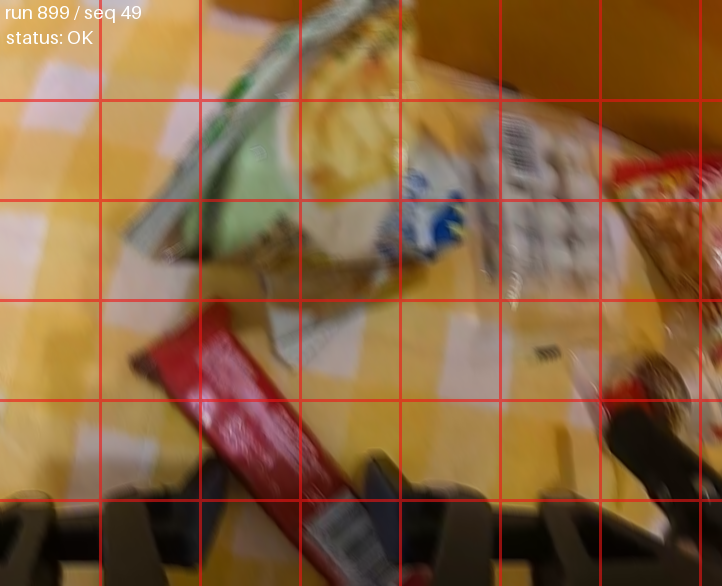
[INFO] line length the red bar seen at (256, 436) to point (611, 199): 18 cm
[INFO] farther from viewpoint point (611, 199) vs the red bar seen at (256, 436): point (611, 199)
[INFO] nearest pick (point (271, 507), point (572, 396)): point (271, 507)
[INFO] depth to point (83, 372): 15 cm
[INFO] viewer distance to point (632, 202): 21 cm
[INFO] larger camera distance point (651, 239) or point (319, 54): point (651, 239)
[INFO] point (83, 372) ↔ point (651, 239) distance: 23 cm
